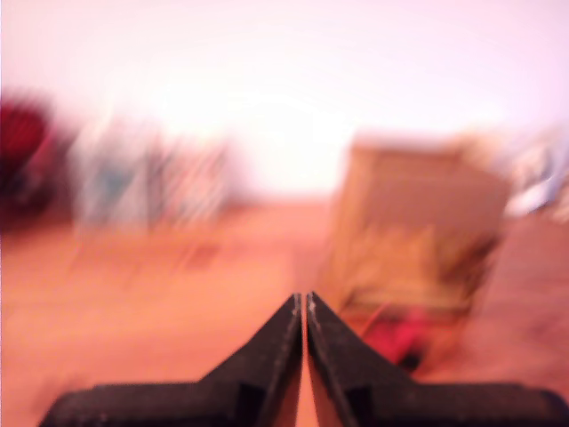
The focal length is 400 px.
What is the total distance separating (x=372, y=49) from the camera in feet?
2.368

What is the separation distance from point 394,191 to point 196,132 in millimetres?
449

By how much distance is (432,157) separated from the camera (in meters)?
0.487

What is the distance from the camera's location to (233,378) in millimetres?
79

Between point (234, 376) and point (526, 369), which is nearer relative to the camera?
point (234, 376)

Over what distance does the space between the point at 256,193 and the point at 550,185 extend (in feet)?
1.913

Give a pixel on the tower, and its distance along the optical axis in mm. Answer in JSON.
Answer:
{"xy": [418, 213], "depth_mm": 390}

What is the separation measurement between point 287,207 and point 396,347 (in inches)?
16.67

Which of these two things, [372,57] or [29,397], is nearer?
[29,397]

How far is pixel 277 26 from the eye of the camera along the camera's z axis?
2.249 feet

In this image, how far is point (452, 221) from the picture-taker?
0.391m

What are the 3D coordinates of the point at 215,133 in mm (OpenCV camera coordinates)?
(-130, -151, 728)

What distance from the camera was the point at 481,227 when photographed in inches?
15.51

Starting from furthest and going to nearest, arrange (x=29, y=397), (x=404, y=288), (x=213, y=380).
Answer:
(x=404, y=288)
(x=29, y=397)
(x=213, y=380)

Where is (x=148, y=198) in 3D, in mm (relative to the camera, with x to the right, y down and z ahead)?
(-208, -27, 601)

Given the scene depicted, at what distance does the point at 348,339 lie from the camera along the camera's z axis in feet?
0.312

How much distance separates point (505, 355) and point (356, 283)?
0.167m

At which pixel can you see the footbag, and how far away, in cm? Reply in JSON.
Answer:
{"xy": [395, 340], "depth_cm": 37.7}

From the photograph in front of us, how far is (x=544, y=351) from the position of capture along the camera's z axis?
1.404 feet
